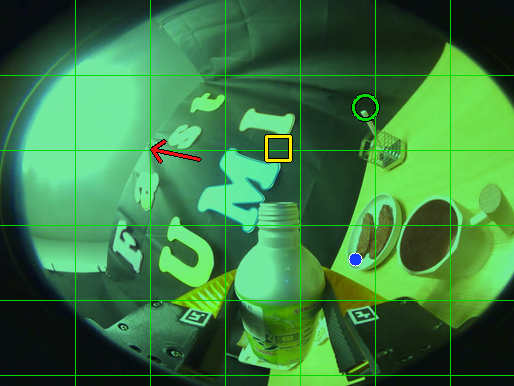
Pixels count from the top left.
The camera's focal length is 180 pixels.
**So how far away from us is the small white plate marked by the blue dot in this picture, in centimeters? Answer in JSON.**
{"result_cm": 28.5}

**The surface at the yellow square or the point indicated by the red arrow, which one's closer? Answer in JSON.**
{"result": "surface at the yellow square"}

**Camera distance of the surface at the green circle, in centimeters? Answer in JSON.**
{"result_cm": 66.1}

